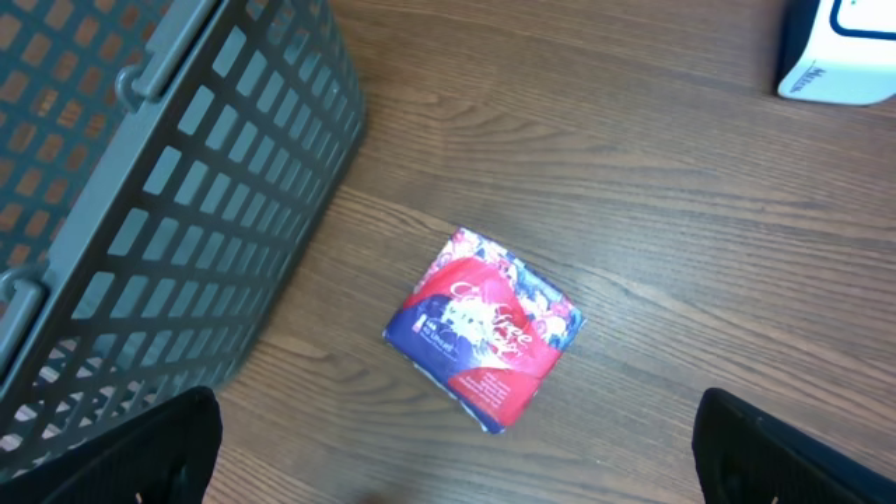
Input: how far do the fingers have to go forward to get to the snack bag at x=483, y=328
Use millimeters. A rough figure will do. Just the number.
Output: 235
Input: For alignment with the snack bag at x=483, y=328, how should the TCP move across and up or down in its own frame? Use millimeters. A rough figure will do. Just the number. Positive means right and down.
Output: [28, 145]
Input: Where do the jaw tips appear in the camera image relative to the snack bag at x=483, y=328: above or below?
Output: Below
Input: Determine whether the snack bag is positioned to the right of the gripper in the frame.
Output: Yes
